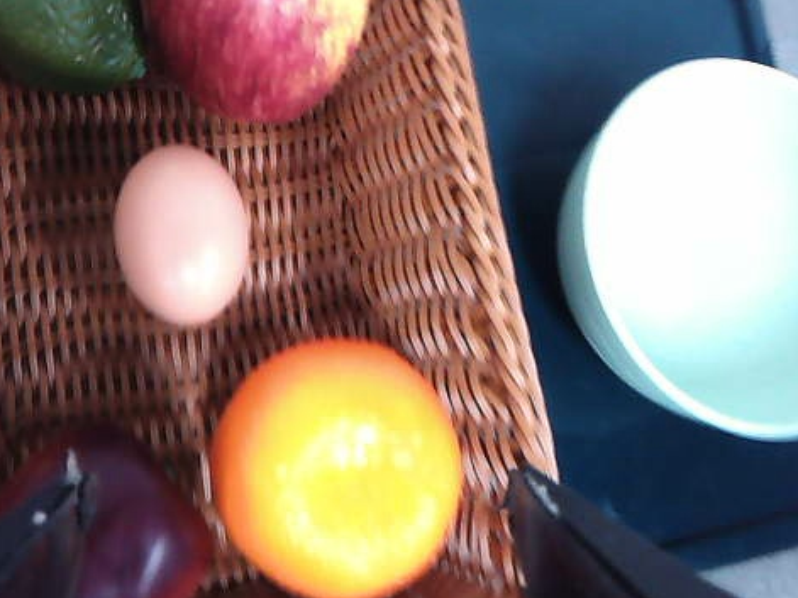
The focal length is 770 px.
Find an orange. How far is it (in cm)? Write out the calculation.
Position in the image: (338, 473)
Edges: (285, 351), (389, 594)
Size in the image = √((389 - 285)² + (594 - 351)²) = 264 px
Real size ≈ 7.7 cm
Depth = focal length · real size / size in the image = 770 · 7.7 / 264 = 22.5 cm
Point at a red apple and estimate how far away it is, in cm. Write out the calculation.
Position in the image: (258, 2)
Edges: (149, 11), (366, 11)
Size in the image = 366 - 149 = 217 px
Real size ≈ 6.8 cm
Depth = focal length · real size / size in the image = 770 · 6.8 / 217 = 24.1 cm
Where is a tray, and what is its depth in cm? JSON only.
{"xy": [570, 21], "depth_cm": 34.3}
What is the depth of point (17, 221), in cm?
26.3
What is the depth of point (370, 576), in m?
0.22
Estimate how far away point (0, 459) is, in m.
0.25
